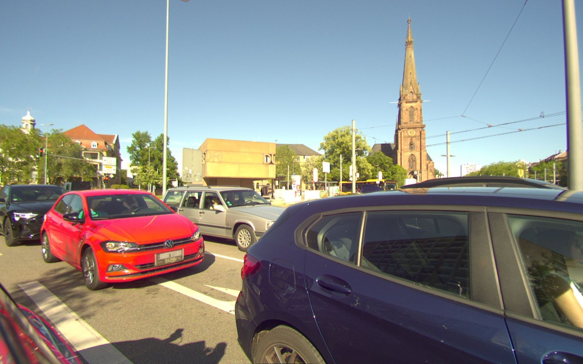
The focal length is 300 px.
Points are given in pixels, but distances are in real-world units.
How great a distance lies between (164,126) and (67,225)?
12.2 meters

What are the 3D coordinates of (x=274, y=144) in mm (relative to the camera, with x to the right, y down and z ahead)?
(-1620, -4788, 40981)

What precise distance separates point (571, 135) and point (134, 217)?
898 cm

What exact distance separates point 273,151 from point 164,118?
25.0 metres

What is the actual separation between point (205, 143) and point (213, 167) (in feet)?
12.1

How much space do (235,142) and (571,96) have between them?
34906mm

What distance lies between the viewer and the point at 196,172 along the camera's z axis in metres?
15.1

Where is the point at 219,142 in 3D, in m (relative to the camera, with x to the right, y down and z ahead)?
(-8.42, -4.77, 38.15)

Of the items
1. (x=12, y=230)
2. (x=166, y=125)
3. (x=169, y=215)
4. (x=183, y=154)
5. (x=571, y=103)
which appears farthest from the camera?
(x=166, y=125)

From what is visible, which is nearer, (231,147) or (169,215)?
(169,215)

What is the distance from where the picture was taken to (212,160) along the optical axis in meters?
37.8

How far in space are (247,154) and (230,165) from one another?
264 centimetres

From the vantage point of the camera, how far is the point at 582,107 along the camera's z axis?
21.2 ft

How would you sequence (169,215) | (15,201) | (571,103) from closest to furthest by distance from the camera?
(169,215)
(571,103)
(15,201)

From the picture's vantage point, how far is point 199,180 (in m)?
15.2

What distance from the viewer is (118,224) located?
4574mm

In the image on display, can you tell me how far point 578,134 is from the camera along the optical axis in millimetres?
6450

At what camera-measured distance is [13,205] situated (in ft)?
26.5

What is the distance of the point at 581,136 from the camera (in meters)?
6.48

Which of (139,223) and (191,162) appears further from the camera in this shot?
(191,162)

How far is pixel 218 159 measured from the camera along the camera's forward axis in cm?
3801

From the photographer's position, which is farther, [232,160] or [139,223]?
[232,160]

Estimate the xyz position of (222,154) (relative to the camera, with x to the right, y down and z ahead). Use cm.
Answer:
(-816, -325, 3822)
